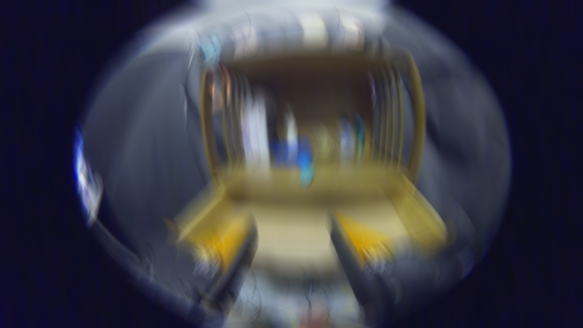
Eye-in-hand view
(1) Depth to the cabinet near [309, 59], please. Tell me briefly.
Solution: Looks like 12.5 inches.
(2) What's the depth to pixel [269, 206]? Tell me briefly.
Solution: Looks like 16.9 inches.
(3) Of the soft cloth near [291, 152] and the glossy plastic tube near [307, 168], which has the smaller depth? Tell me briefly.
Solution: Should be the glossy plastic tube.
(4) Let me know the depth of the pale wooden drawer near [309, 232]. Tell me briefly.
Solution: 12.3 inches from the camera.
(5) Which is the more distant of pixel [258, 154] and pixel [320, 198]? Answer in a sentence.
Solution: Pixel [258, 154] lies farther out.
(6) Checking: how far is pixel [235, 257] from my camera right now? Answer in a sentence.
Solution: I'd estimate 3.0 inches.
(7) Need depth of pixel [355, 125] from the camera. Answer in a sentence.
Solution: The depth is 22.8 inches.
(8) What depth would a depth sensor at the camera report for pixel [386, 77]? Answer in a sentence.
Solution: Its depth is about 13.5 inches.
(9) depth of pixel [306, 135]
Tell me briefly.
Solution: Looks like 24.9 inches.
